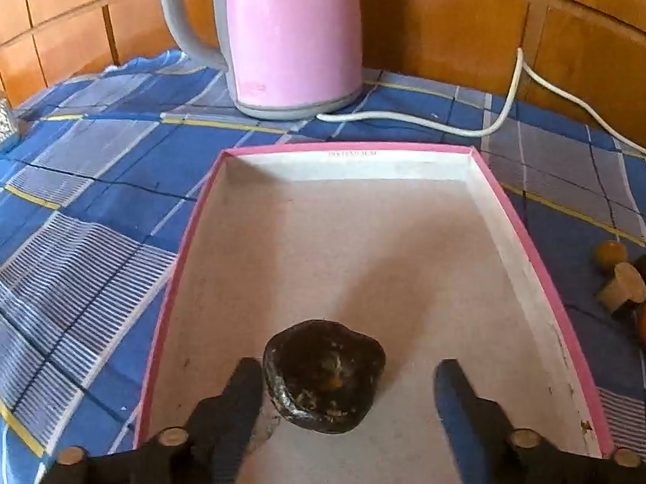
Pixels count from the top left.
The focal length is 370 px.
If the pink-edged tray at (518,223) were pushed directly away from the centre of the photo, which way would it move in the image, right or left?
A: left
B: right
B

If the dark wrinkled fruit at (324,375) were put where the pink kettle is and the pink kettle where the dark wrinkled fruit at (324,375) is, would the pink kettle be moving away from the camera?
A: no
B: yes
A

